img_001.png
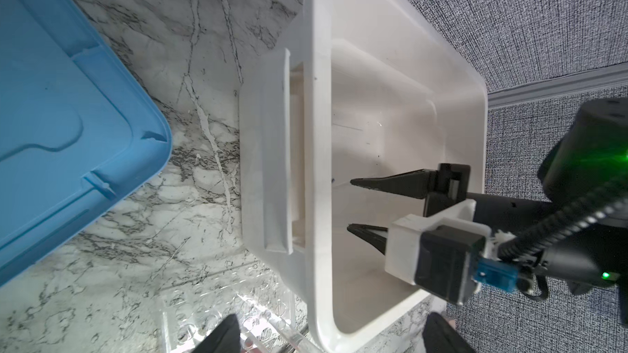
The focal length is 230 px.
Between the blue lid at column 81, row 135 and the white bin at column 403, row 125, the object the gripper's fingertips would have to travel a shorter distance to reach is the blue lid.
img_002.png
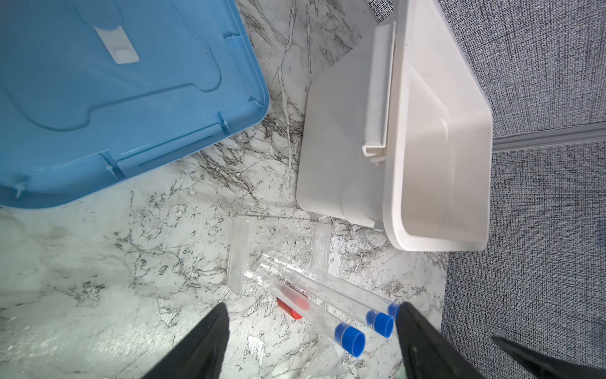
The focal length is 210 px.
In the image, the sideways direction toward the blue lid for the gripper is right.
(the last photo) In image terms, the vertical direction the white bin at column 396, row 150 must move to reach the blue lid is down.
